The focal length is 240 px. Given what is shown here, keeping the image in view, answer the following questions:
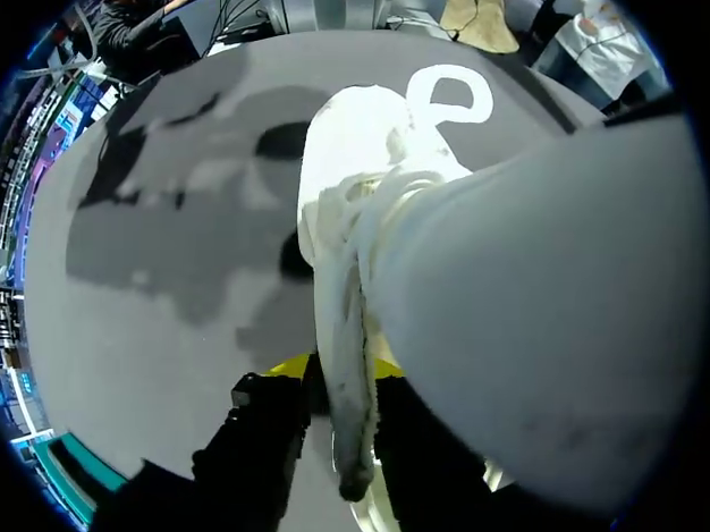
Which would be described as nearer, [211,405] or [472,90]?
[211,405]

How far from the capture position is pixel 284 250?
0.527ft

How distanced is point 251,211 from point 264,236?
23mm

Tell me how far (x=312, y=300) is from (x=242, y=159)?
128mm

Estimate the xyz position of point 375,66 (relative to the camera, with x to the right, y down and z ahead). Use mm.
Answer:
(24, -211, 188)

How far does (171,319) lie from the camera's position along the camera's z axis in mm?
150

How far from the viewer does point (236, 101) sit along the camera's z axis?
0.18m

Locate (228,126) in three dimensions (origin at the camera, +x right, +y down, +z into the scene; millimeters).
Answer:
(-116, -129, 172)

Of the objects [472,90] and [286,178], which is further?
[472,90]

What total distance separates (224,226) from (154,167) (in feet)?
0.41

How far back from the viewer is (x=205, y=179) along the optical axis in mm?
164

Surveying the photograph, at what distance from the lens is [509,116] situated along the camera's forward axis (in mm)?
190

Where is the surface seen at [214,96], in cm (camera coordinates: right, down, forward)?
(-14.8, -18.2, 17.6)

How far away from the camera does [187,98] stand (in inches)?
6.93

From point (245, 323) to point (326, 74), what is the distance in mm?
241

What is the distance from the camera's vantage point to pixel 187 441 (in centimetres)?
13.5

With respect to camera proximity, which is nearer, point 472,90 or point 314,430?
point 314,430

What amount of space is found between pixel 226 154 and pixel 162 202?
2.94 inches

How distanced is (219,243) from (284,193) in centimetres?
6.2

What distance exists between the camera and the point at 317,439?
5.69 inches

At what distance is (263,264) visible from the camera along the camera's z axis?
0.521ft
